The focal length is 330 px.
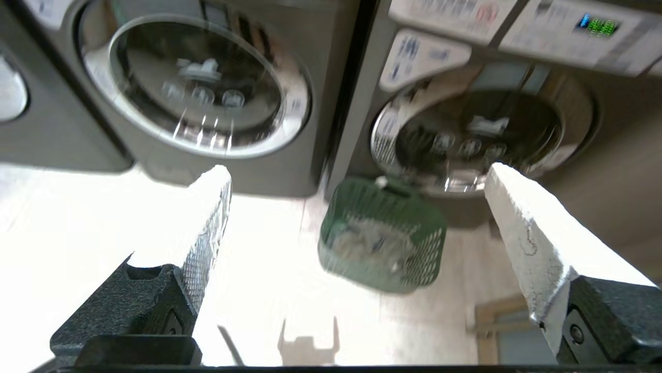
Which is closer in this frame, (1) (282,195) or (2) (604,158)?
(2) (604,158)

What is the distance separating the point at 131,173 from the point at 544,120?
140.5 cm

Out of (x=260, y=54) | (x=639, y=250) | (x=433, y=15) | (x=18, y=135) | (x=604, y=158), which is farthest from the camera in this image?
(x=639, y=250)

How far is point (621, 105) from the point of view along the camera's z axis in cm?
72.9

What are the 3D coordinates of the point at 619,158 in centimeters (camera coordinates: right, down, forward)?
(77.3, -7.4, 89.4)

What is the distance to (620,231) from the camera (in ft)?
4.090

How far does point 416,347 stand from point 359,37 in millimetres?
1030

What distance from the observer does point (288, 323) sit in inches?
45.86

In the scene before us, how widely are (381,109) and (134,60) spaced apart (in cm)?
58.9

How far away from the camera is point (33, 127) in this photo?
104.7 cm

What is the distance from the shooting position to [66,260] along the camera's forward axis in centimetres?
115.8

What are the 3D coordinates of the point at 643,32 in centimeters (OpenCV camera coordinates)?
(52.9, -25.9, 56.7)

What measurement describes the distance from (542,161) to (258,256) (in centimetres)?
97.0

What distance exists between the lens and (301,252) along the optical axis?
1.278 m

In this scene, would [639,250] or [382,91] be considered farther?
[639,250]

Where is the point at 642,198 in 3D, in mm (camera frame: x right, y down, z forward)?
(968, 38, 1036)

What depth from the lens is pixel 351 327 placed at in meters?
1.188

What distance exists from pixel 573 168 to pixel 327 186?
0.779m

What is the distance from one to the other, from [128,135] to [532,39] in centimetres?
109.8

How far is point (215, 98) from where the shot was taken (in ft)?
2.863

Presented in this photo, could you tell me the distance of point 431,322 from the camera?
4.042 ft

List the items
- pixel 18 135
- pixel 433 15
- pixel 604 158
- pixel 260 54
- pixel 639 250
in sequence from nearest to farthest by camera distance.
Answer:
pixel 433 15, pixel 260 54, pixel 604 158, pixel 18 135, pixel 639 250

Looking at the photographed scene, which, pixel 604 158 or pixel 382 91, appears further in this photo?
pixel 604 158
